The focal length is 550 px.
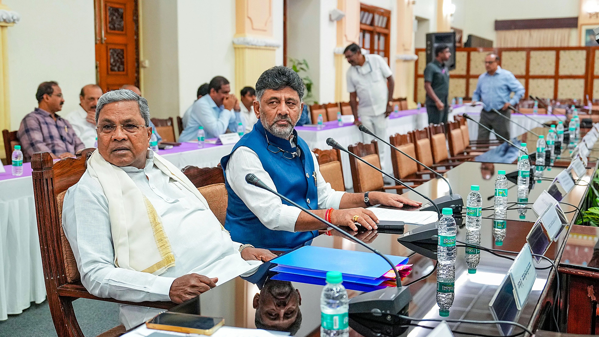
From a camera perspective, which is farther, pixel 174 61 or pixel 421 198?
pixel 174 61

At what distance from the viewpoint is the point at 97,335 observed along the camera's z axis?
2.31m

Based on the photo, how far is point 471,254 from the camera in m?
1.53

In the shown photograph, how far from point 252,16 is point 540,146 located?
4.41m

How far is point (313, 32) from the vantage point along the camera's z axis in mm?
8477

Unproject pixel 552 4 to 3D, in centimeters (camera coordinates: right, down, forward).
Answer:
(738, -478, 1603)

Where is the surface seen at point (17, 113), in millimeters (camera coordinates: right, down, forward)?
(-2369, -463, 4625)

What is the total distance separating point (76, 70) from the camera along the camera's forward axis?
16.9 ft

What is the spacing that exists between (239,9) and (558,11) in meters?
12.6

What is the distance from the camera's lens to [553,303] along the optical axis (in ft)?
4.84

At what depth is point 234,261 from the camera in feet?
5.44

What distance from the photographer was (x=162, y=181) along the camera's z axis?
1680 mm

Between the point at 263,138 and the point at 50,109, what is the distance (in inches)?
99.7

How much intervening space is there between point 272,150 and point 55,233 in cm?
76

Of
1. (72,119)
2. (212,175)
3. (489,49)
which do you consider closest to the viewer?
(212,175)

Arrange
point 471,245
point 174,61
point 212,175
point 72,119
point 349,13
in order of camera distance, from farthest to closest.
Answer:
point 349,13 > point 174,61 > point 72,119 > point 212,175 > point 471,245

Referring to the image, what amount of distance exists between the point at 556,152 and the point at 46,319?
137 inches

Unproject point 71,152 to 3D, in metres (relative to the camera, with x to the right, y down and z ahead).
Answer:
(-1.61, -0.11, 3.88)

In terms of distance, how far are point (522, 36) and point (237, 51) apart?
1263 cm

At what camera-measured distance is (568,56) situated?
1070cm

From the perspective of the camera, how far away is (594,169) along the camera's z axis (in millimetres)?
3193

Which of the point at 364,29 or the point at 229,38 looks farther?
the point at 364,29
